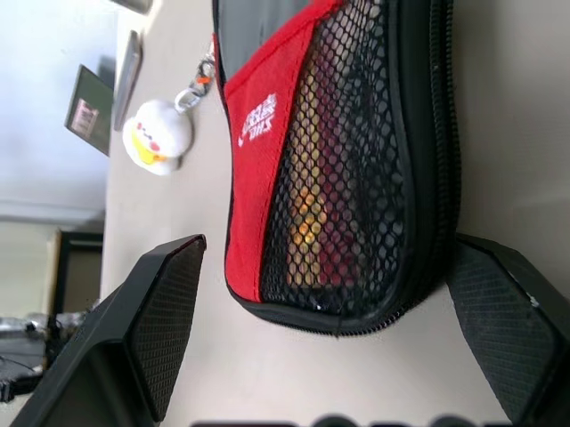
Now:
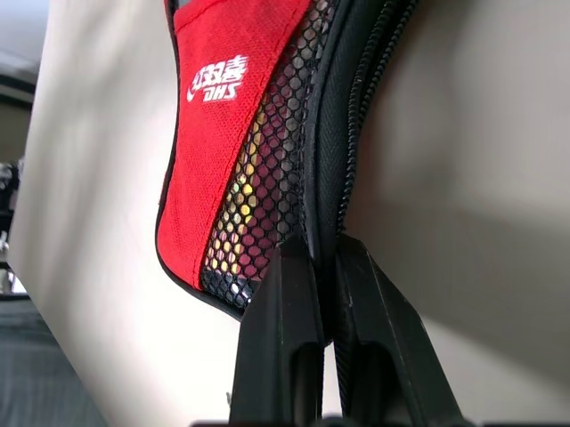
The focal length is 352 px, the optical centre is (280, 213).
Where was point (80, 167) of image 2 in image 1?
[156, 192]
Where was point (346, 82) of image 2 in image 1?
moved
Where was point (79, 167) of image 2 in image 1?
[156, 193]
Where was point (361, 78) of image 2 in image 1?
moved
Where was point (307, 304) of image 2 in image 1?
on the gripper
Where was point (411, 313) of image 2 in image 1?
on the gripper
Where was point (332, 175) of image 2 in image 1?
moved
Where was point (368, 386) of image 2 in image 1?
on the gripper
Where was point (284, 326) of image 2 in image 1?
on the gripper
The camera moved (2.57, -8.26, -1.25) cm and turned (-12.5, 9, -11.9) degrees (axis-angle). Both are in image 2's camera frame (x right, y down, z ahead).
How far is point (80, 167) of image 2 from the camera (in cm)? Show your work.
In image 1: (156, 192)
Lens distortion: small
Without the rotation = (156, 192) rotated by (12.5, -9, 11.9) degrees = (99, 73)
Shift in y = 73 - 167 = -94 px
Pixels from centre = 73 - 213 = -140 px
Depth = (focal length × move down - pixels from centre × move ahead) / shift = (352 × (-8.26) - (-140) × (-1.25)) / (-94) = (-2907.52 - 175) / (-94) = -3082.52 / (-94) = 32.8 cm
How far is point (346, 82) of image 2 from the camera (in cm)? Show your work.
In image 1: it moved, so can't triangulate
Depth ≈ 8.5 cm
